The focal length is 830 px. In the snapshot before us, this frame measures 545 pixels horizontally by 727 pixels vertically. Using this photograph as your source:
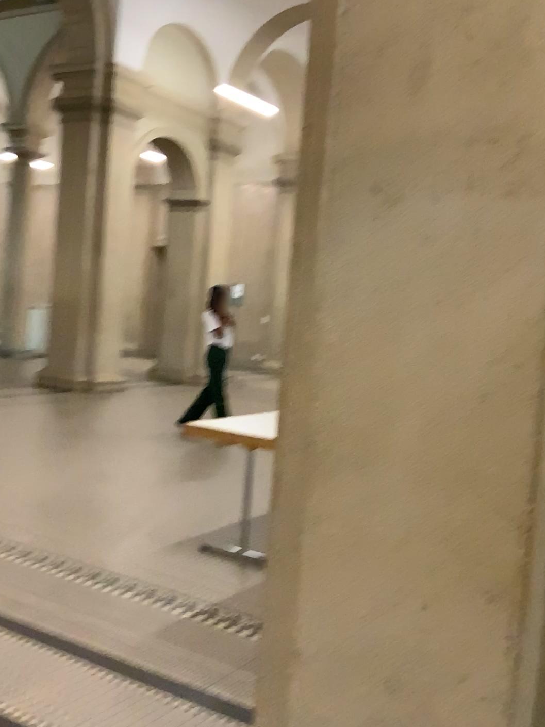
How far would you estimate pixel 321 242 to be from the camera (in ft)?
6.47

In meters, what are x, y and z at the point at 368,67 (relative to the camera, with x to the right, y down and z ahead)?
(0.22, -0.68, 1.88)

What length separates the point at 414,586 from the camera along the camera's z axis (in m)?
1.85

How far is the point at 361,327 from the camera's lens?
6.26ft

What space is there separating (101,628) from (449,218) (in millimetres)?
2606

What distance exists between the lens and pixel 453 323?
5.89 feet

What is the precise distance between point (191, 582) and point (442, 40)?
3175mm

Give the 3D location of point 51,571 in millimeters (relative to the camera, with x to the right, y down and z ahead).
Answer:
(-1147, 1076, 4302)

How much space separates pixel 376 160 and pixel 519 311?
48 centimetres

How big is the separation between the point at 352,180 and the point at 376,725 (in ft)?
4.11

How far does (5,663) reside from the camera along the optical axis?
126 inches

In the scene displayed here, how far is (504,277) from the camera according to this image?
1.74 metres

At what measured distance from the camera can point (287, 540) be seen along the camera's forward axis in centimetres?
209

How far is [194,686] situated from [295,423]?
158 cm

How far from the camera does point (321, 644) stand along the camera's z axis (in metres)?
1.96

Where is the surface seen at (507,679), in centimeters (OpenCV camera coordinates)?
(50, 66, 176)

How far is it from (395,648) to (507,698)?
26 cm

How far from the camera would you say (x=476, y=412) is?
1775mm
